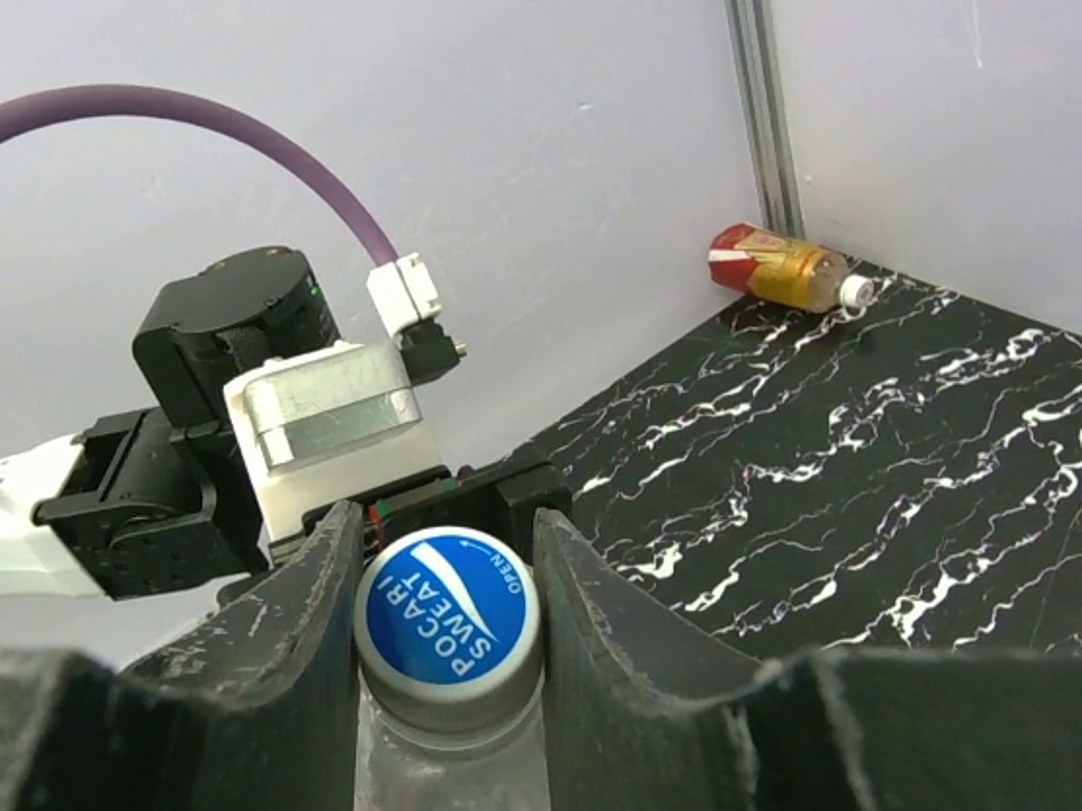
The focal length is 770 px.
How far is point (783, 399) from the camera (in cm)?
74.3
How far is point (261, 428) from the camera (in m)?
0.216
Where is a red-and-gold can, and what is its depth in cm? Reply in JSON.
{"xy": [781, 269], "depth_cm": 79.9}
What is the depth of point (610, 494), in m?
0.743
